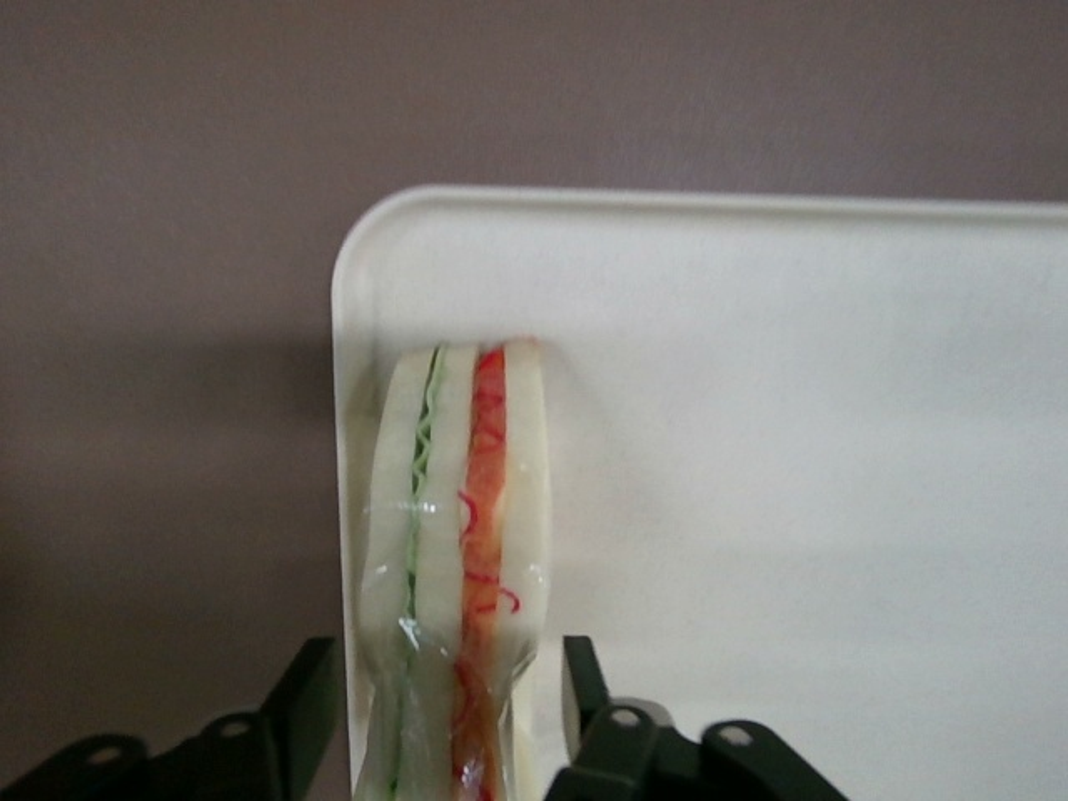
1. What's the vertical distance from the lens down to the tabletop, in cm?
~21.9 centimeters
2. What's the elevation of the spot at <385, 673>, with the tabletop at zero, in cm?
~8.0 centimeters
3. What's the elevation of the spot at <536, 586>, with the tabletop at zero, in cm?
~6.1 centimeters
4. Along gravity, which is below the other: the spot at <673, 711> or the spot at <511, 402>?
the spot at <673, 711>
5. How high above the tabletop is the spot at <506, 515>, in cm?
~5.1 centimeters
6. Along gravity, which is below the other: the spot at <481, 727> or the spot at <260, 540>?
the spot at <260, 540>
